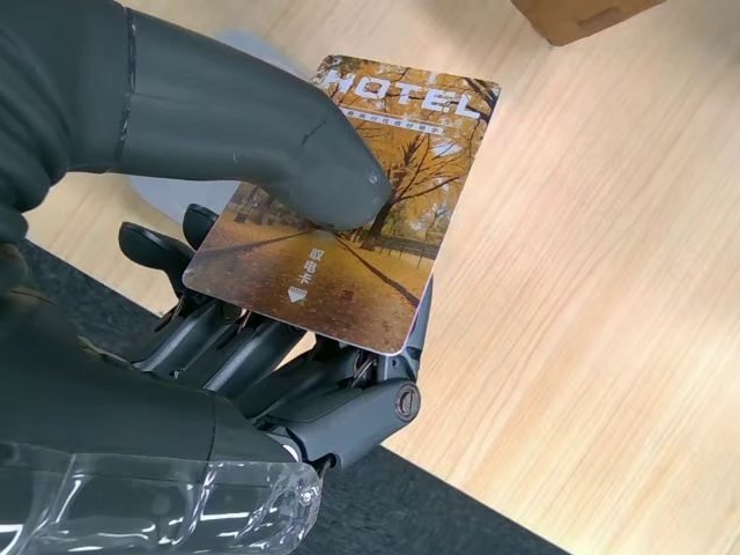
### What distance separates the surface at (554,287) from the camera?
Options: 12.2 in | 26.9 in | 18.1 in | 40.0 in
12.2 in

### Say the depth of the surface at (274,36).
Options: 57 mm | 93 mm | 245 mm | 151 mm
245 mm

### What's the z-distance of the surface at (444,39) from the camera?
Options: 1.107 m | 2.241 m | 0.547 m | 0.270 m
0.270 m

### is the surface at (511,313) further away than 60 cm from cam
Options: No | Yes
No

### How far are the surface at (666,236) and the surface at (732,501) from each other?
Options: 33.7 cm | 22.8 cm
22.8 cm

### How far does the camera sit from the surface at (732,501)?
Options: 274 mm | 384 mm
384 mm

